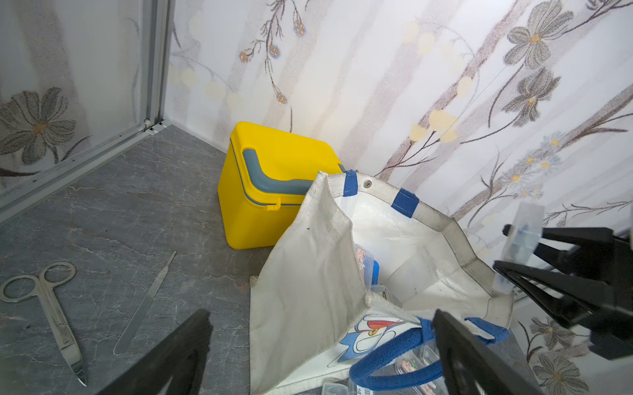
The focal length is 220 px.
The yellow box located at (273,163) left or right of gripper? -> left
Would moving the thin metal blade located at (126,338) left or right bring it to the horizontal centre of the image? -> right
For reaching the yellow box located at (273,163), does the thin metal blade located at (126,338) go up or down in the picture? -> up
